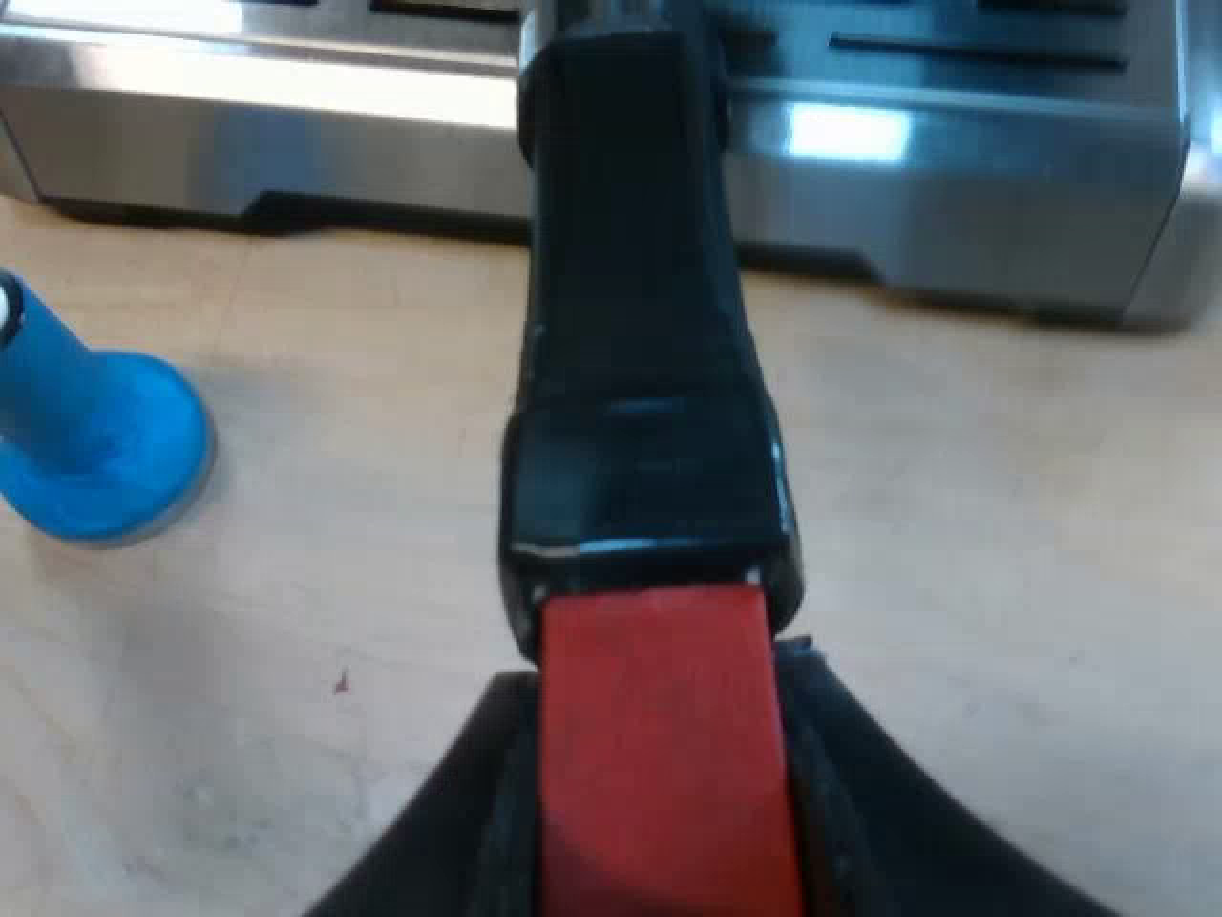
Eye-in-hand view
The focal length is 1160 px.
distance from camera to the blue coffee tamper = 271 millimeters
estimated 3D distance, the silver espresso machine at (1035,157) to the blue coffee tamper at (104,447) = 219 millimeters
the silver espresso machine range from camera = 257 millimeters
